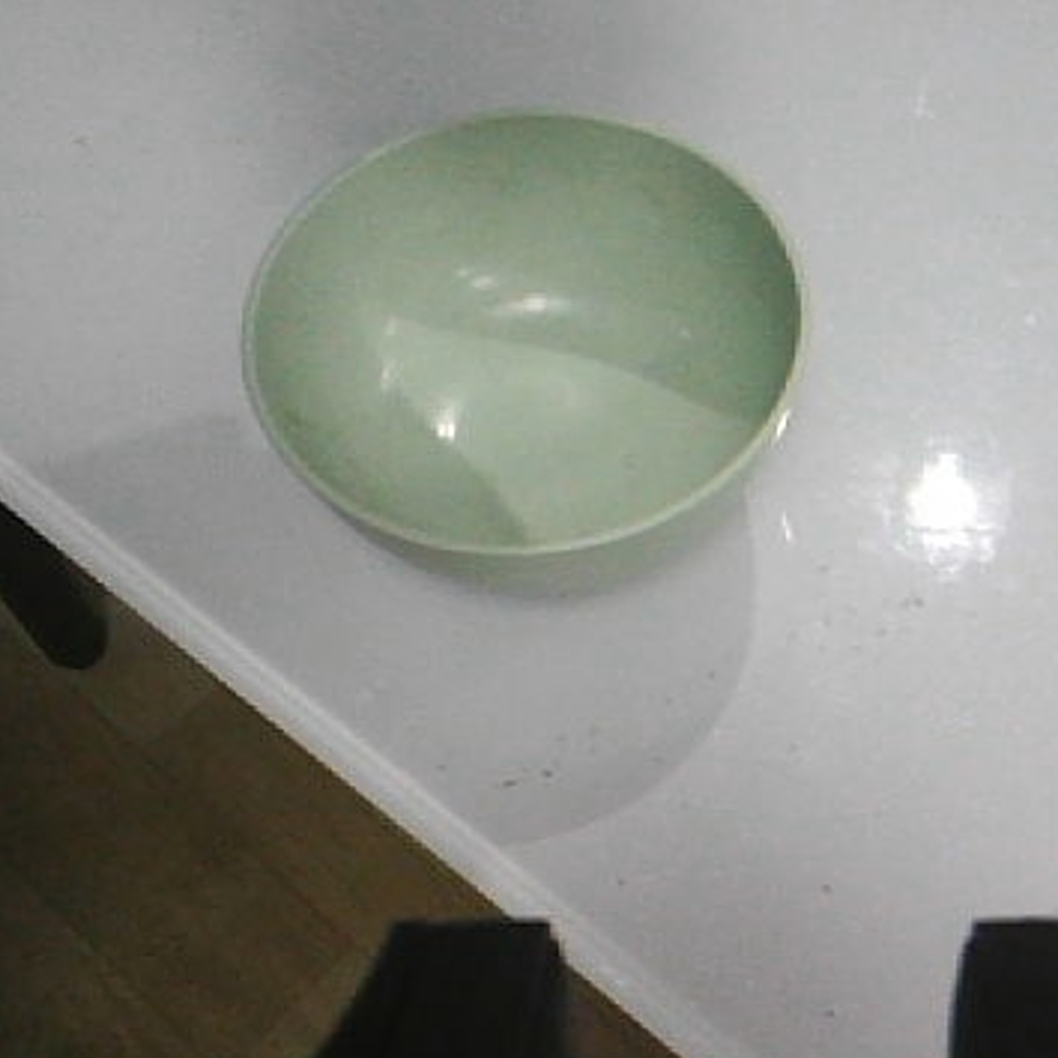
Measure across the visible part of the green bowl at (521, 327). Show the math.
Physical size ≈ 12.9 cm
Edges: (246, 334), (799, 334)
Apparent size = 799 - 246 = 553 px
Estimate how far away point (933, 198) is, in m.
0.450
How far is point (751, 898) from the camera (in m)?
0.348
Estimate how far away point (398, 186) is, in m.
0.378
